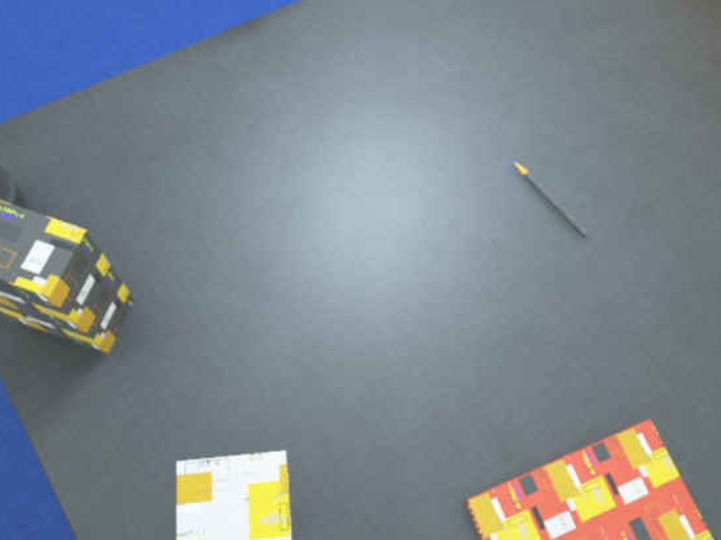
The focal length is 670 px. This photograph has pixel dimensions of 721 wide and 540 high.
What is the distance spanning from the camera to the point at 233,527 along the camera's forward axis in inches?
17.01

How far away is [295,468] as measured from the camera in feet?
2.139

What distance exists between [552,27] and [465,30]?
0.394 feet

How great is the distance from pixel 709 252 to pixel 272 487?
600 millimetres

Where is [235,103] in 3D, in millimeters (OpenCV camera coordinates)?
(-147, -196, 792)

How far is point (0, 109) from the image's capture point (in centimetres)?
153.5

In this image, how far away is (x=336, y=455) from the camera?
66.0 centimetres

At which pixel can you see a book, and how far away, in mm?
(597, 515), 649 mm

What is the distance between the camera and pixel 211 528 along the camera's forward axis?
431 mm

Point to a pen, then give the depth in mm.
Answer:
[552,202], 776 mm

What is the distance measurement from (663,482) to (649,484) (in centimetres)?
1.5

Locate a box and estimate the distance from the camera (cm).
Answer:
(38, 270), 51.7 cm

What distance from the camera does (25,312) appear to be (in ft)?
2.005

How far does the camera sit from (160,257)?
71.5cm

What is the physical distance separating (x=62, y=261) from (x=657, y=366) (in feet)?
1.959

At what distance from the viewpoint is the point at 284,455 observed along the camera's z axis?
17.74 inches

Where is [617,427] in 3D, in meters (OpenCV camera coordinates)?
(0.267, 0.164, 0.695)

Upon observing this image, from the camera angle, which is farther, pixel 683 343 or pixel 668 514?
pixel 683 343
